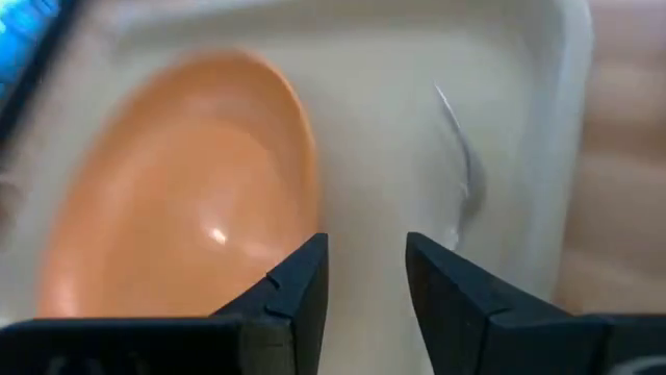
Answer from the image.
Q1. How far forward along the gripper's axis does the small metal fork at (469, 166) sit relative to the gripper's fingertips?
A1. about 0.07m

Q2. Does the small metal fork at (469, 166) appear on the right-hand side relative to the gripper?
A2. yes

